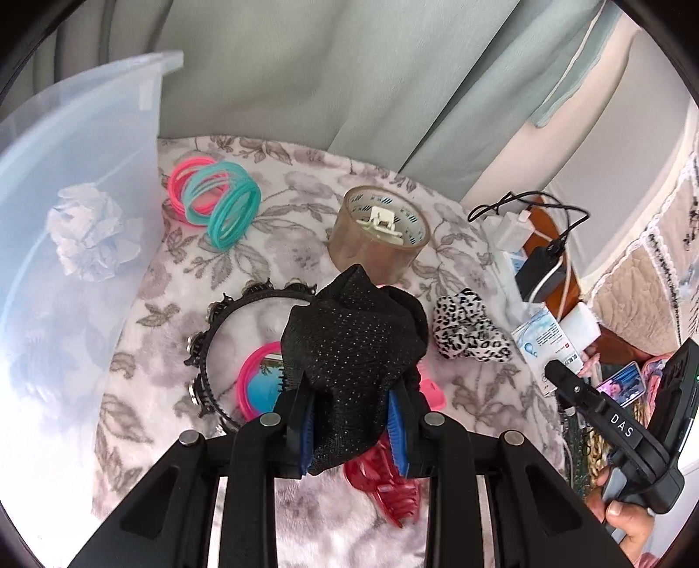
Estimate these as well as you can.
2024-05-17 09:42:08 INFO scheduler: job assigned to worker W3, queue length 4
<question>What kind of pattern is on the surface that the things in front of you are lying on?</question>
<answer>A floral pattern with leaves</answer>
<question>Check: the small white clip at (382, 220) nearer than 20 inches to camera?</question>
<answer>Yes</answer>
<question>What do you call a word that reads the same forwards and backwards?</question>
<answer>A palindrome</answer>
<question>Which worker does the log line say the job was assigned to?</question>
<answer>W3</answer>
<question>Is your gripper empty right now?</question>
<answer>No, it's holding a piece of black sparkly fabric.</answer>
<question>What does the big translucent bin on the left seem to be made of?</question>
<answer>Plastic</answer>
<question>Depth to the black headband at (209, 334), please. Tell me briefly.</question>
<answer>Roughly 7 inches.</answer>
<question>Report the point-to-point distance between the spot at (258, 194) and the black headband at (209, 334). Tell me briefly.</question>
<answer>Approximately 5 inches.</answer>
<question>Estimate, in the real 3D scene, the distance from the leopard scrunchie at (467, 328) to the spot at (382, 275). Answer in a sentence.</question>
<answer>That's roughly 4 inches.</answer>
